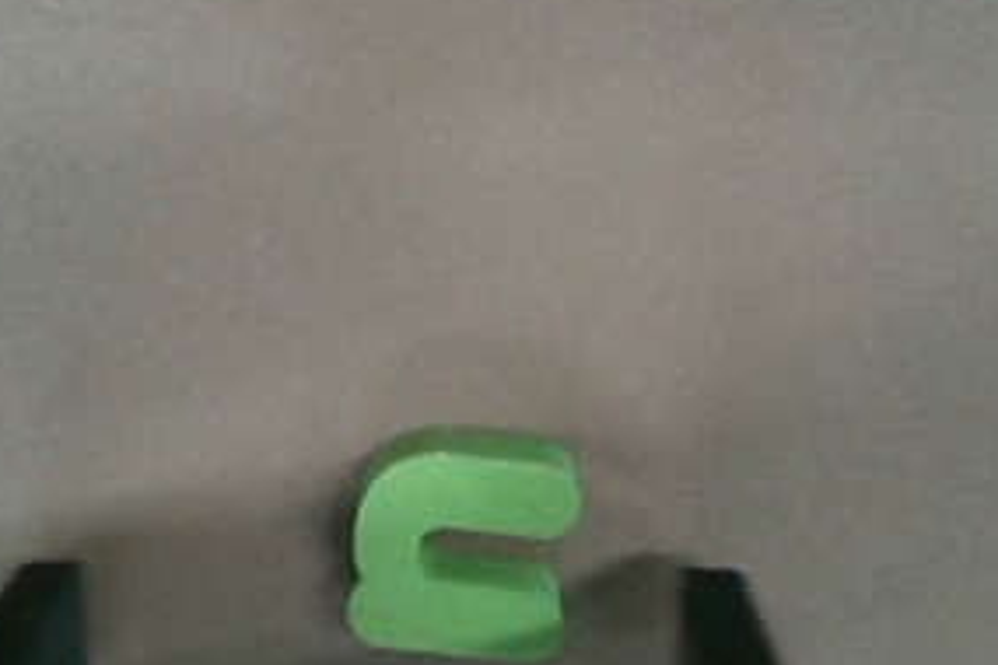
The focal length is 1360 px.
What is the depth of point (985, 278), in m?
0.152
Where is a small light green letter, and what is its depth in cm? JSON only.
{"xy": [439, 600], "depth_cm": 14.8}
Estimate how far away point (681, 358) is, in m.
0.153
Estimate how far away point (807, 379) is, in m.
0.153
